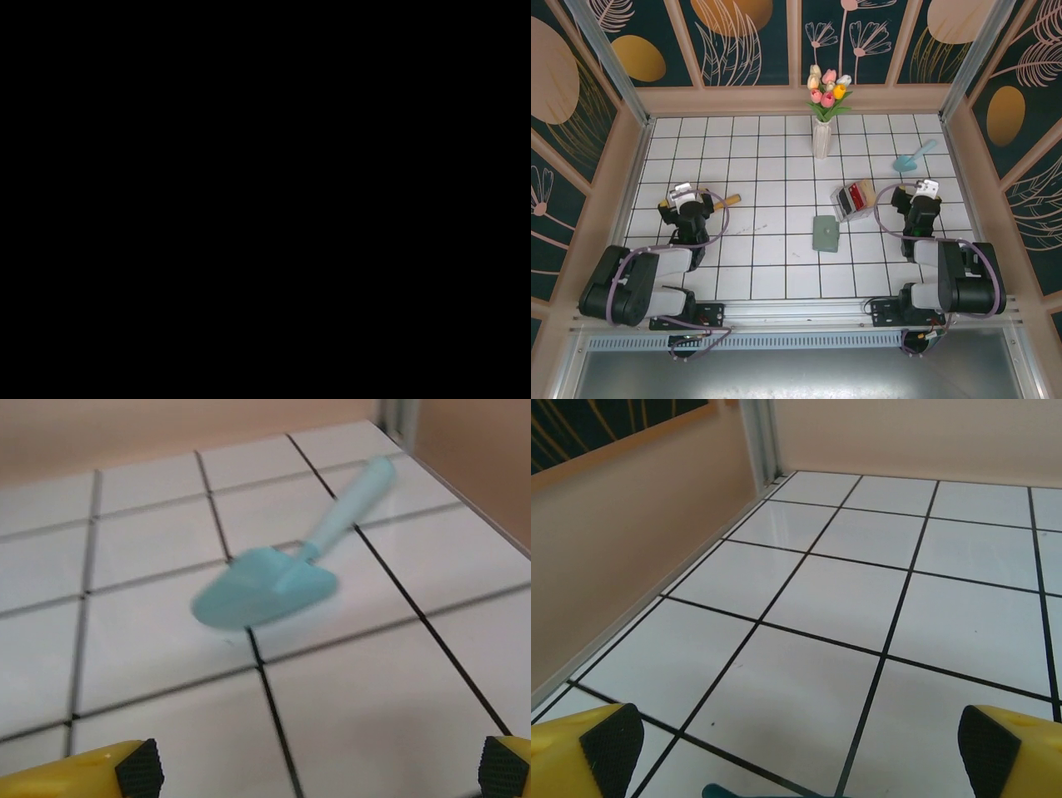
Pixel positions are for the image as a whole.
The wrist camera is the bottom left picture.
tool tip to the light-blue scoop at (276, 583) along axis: 17 centimetres.
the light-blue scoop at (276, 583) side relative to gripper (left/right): Left.
